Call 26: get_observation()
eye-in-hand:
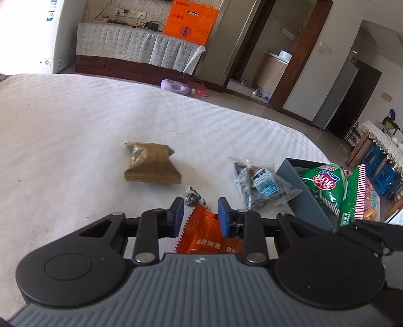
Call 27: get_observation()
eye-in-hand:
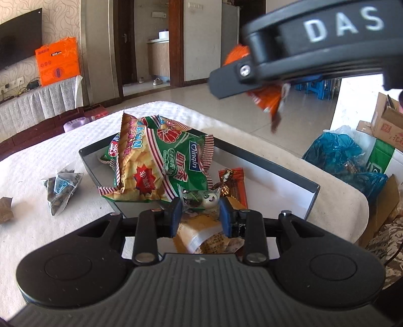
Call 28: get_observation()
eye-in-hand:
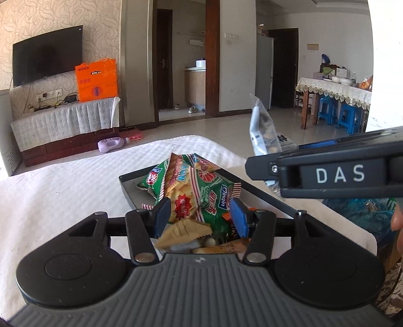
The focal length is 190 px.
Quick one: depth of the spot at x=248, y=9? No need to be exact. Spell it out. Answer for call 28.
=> two hundred thirty-eight centimetres
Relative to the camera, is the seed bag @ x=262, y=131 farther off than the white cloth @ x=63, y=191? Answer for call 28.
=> no
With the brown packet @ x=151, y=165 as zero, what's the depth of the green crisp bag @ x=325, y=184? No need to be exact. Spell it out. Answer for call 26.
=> five centimetres
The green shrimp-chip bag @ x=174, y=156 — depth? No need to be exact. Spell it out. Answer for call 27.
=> nineteen centimetres
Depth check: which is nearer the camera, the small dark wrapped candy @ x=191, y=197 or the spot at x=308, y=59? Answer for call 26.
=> the small dark wrapped candy @ x=191, y=197
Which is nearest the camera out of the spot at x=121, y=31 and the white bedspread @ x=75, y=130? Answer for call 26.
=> the white bedspread @ x=75, y=130
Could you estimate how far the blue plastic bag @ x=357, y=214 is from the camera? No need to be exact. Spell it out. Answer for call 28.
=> fifty-four centimetres
